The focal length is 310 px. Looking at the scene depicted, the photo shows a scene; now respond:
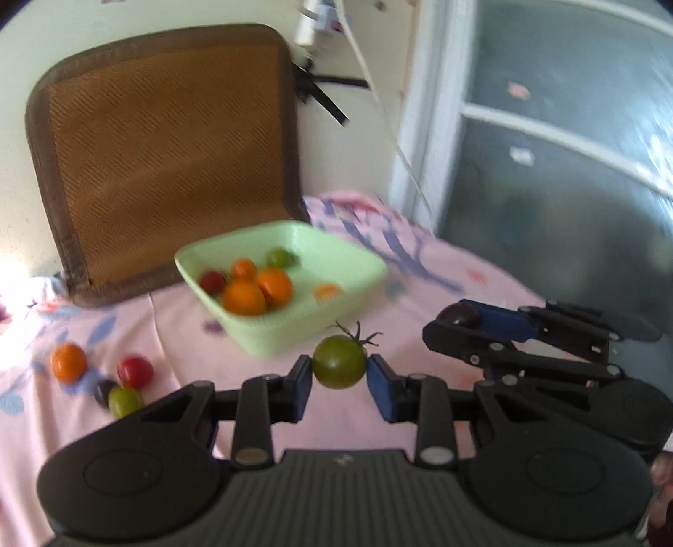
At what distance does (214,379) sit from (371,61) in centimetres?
56.5

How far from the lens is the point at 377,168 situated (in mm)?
608

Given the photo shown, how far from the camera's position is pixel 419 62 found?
19.45 inches

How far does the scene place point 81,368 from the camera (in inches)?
7.47

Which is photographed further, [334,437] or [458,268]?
[458,268]

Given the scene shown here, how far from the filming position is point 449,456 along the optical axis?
0.06m

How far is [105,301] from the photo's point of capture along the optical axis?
28.8 centimetres

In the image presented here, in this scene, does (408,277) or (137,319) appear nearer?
(137,319)

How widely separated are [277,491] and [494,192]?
23.01 inches

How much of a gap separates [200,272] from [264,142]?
8.66 inches

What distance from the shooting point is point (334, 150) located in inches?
20.56

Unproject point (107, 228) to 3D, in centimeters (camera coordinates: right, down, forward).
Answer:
(-31.0, -8.0, 32.0)

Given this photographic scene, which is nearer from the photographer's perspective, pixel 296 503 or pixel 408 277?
pixel 296 503

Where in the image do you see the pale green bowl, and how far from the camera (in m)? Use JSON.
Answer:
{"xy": [320, 324], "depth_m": 0.270}

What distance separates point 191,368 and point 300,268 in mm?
193

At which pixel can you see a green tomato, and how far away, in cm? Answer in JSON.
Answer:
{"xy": [339, 361], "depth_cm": 13.9}

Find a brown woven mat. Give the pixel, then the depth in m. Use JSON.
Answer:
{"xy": [168, 160], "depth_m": 0.335}

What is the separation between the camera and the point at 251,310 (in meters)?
0.26

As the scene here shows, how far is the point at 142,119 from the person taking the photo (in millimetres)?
285

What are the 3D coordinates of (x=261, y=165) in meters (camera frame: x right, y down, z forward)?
(-0.120, -0.182, 0.423)
